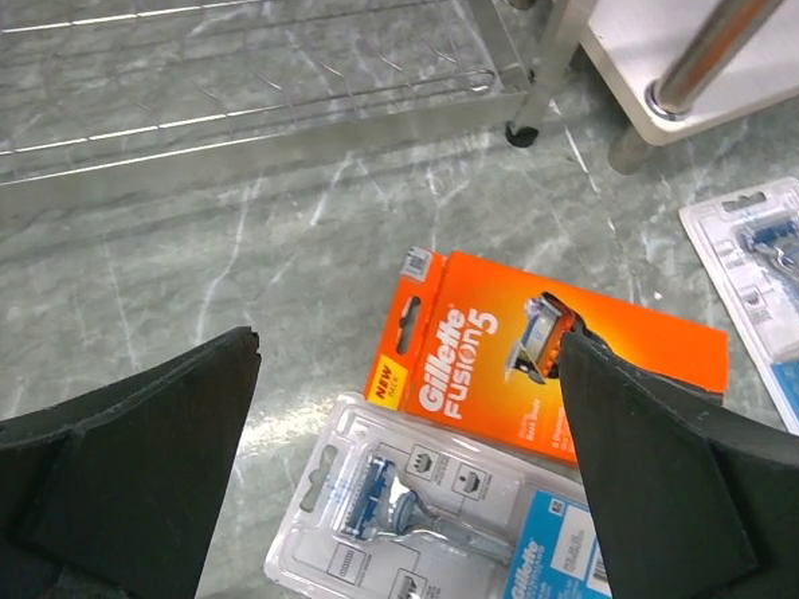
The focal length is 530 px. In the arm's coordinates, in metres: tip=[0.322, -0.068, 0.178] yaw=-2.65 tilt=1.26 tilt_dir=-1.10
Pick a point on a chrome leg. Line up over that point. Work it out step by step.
Chrome leg: at (566, 14)
Spot straight below the gripper: (394, 411)
Error right in the picture ≈ 0.079 m
Error up in the picture ≈ 0.192 m
Picture right, in the arm's axes = (cos(yaw), sin(yaw)) = (cos(-2.65), sin(-2.65)) = (-0.882, -0.472)
Picture up, in the arm's axes = (-sin(yaw), cos(yaw)) = (0.472, -0.882)
Move = error right · picture right + error up · picture up = 0.079 · (-0.882, -0.472) + 0.192 · (0.472, -0.882) = (0.021, -0.207) m
Target = tip + move = (0.322, -0.068) + (0.021, -0.207) = (0.343, -0.275) m
Distance to move = √(0.021² + (-0.207)²) = 0.208 m
Already lined up (within 0.02 m)? 0.208 ≥ 0.02, so no
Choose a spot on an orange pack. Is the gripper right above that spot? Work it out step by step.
Orange pack: at (466, 357)
Spot straight below the gripper: (394, 411)
Error right in the picture ≈ 0.039 m
Error up in the picture ≈ 0.030 m
Picture right, in the arm's axes = (cos(yaw), sin(yaw)) = (cos(-2.65), sin(-2.65)) = (-0.882, -0.472)
Picture up, in the arm's axes = (-sin(yaw), cos(yaw)) = (0.472, -0.882)
Move = error right · picture right + error up · picture up = 0.039 · (-0.882, -0.472) + 0.030 · (0.472, -0.882) = (-0.020, -0.045) m
Target = tip + move = (0.322, -0.068) + (-0.020, -0.045) = (0.302, -0.113) m
Distance to move = √((-0.020)² + (-0.045)²) = 0.049 m
Lined up (within 0.02 m)? 0.049 ≥ 0.02, so no
